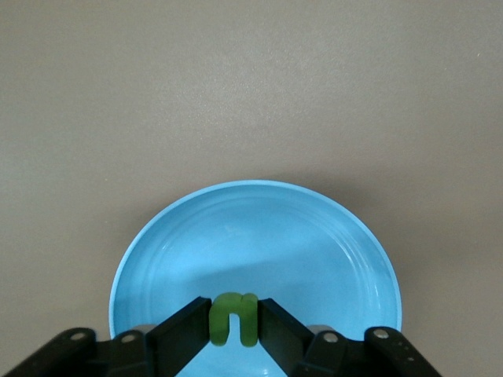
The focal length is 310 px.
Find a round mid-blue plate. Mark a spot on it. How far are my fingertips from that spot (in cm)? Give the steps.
Where the fingertips would meet: at (234, 307), depth ≈ 16.4 cm
Round mid-blue plate: at (278, 241), depth ≈ 21.6 cm
Ahead = object depth − fingertip depth = 21.6 − 16.4 = 5.2 cm
Right of the fingertips ≈ 2.8 cm
Down from the fingertips ≈ -2.7 cm
Straight-line distance = √(ahead² + right² + down²) = √(5.2² + 2.8² + (-2.7)²) = 6.5 cm
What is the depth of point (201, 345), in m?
0.14
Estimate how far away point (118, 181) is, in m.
0.22
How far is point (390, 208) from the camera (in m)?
0.22
